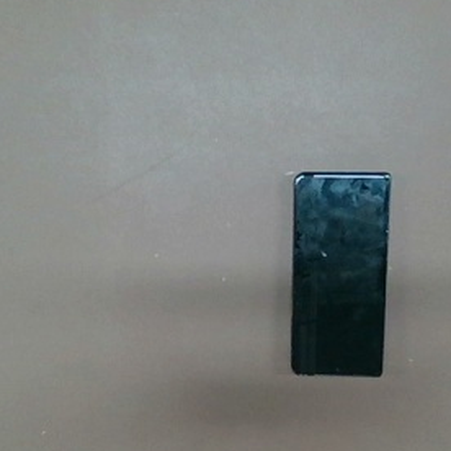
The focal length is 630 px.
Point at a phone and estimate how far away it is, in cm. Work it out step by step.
Pixel: (340, 208)
Endpoints: (338, 375), (343, 174)
Span in pixels = sqrt((343 - 338)^2 + (375 - 174)^2) = 201 px
Physical span ≈ 15.5 cm
Distance = focal length * physical span / span in pixels = 630 * 15.5 / 201 = 48.6 cm
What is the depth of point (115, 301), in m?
0.500
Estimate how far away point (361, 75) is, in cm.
46.3
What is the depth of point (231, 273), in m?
0.495
